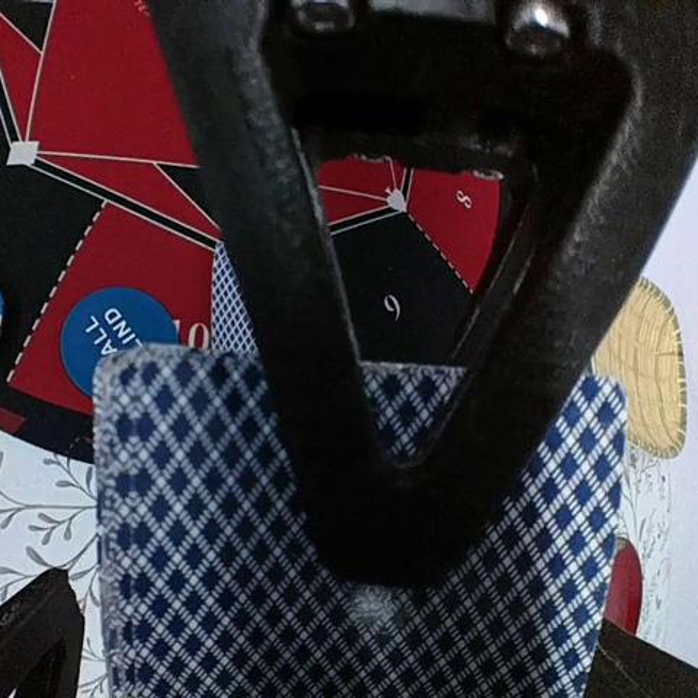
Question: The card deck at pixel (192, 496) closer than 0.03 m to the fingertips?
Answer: No

